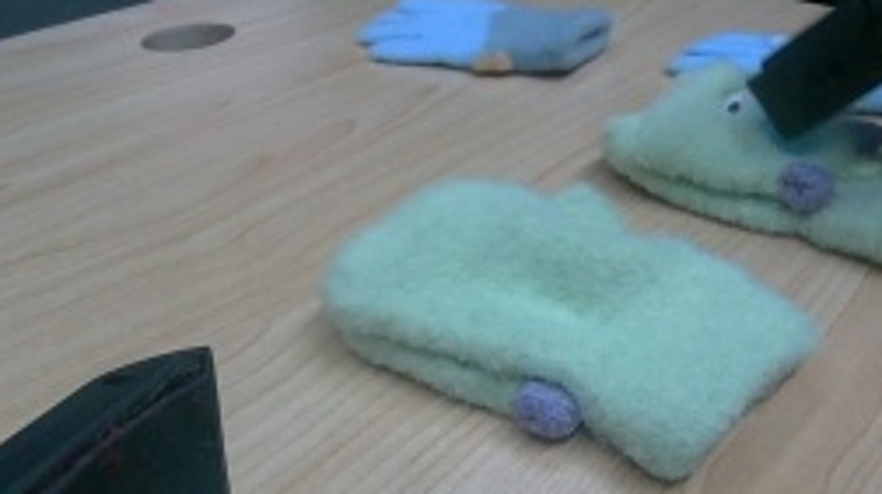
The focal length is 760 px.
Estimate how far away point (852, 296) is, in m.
0.217
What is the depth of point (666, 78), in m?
0.350
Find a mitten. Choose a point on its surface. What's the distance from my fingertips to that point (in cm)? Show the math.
Where the fingertips would meet: pixel (589, 405), depth ≈ 11.4 cm
Mitten: pixel (477, 33), depth ≈ 37.3 cm
Forward = object depth − fingertip depth = 37.3 − 11.4 = 25.9 cm
Right of the fingertips ≈ -3.3 cm
Down from the fingertips ≈ -16.6 cm
Straight-line distance = √(forward² + right² + down²) = √(25.9² + (-3.3)² + (-16.6)²) = 30.9 cm
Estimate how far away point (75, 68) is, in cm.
38.4
